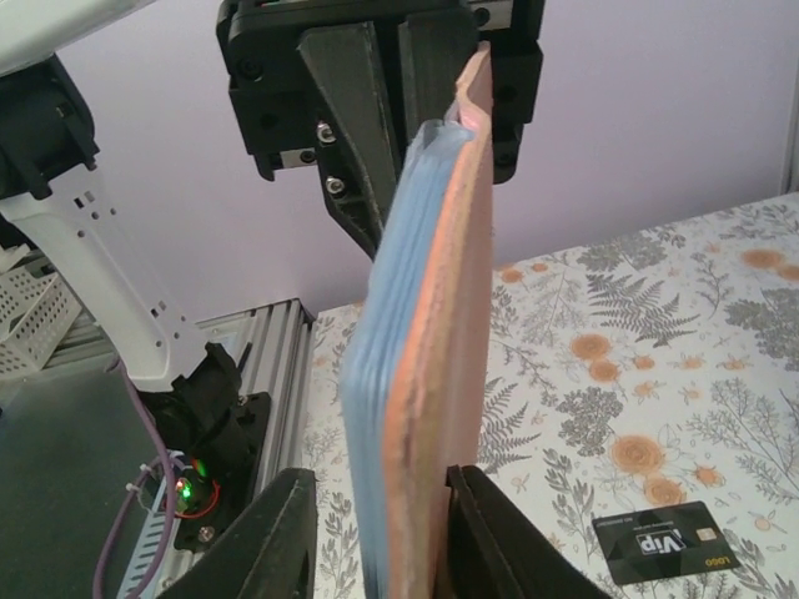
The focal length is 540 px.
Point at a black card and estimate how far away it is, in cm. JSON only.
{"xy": [663, 543], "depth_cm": 39.4}
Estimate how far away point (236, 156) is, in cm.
70.9
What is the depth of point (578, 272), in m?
0.69
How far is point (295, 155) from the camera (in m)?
0.18
